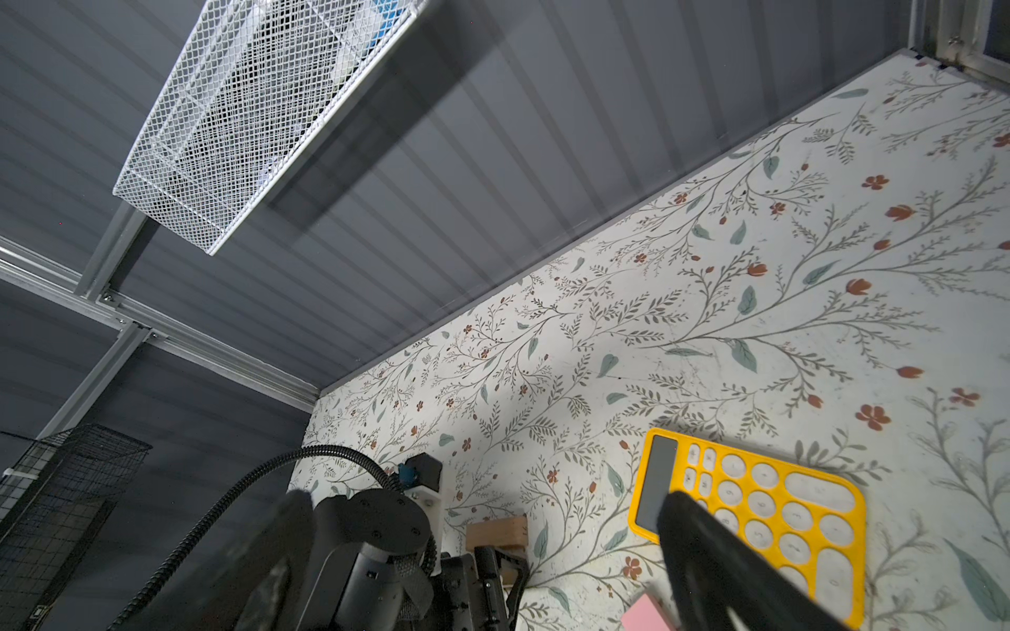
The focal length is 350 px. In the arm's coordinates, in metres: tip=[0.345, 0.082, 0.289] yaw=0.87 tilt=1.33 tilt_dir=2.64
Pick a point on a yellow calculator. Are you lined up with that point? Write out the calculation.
Yellow calculator: at (794, 509)
Spot straight below the gripper: (728, 619)
Offset right in the picture ≈ 0.069 m
Offset up in the picture ≈ 0.050 m
Picture right, in the arm's axes = (cos(yaw), sin(yaw)) = (cos(0.87), sin(0.87)) = (0.645, 0.764)
Picture up, in the arm's axes = (-sin(yaw), cos(yaw)) = (-0.764, 0.645)
Move = offset right × picture right + offset up × picture up = 0.069 × (0.645, 0.764) + 0.050 × (-0.764, 0.645) = (0.006, 0.085) m
New position = tip + move = (0.345, 0.082) + (0.006, 0.085) = (0.351, 0.167) m
Distance to move = √(0.006² + 0.085²) = 0.085 m
Lined up (within 0.02 m)? 0.085 ≥ 0.02, so no
